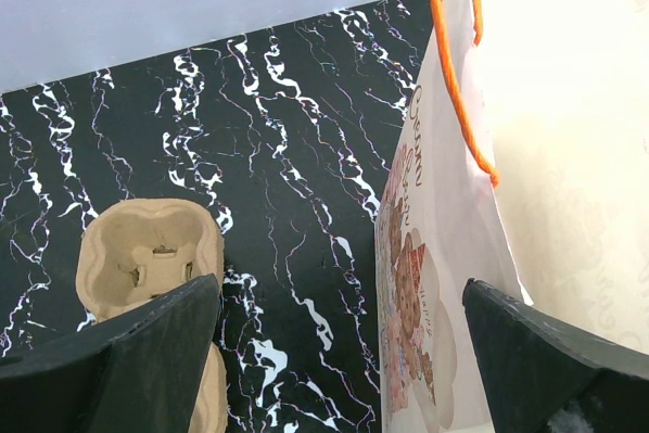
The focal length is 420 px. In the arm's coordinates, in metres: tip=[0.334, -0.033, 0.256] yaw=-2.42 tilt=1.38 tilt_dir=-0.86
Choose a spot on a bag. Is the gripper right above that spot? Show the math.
Bag: pixel (577, 86)
Going straight down, the gripper lands at: (328, 397)
Gap right in the picture ≈ 0.143 m
Gap up in the picture ≈ 0.151 m
Picture right, in the arm's axes = (cos(yaw), sin(yaw)) = (cos(-2.42), sin(-2.42)) = (-0.751, -0.661)
Picture up, in the arm's axes = (-sin(yaw), cos(yaw)) = (0.661, -0.751)
Move = gap right × picture right + gap up × picture up = 0.143 × (-0.751, -0.661) + 0.151 × (0.661, -0.751) = (-0.008, -0.208) m
New position = tip + move = (0.334, -0.033) + (-0.008, -0.208) = (0.326, -0.241) m
Length of the move = √((-0.008)² + (-0.208)²) = 0.208 m
Lined up (within 0.02 m)? 0.208 ≥ 0.02, so no
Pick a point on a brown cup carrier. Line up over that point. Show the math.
Brown cup carrier: pixel (148, 245)
Going straight down, the gripper lands at: (328, 397)
Gap right in the picture ≈ -0.167 m
Gap up in the picture ≈ 0.120 m
Picture right, in the arm's axes = (cos(yaw), sin(yaw)) = (cos(-2.42), sin(-2.42)) = (-0.751, -0.661)
Picture up, in the arm's axes = (-sin(yaw), cos(yaw)) = (0.661, -0.751)
Move = gap right × picture right + gap up × picture up = -0.167 × (-0.751, -0.661) + 0.120 × (0.661, -0.751) = (0.205, 0.020) m
New position = tip + move = (0.334, -0.033) + (0.205, 0.020) = (0.539, -0.013) m
Length of the move = √(0.205² + 0.020²) = 0.206 m
Lined up before the move (within 0.02 m)? 0.206 ≥ 0.02, so no
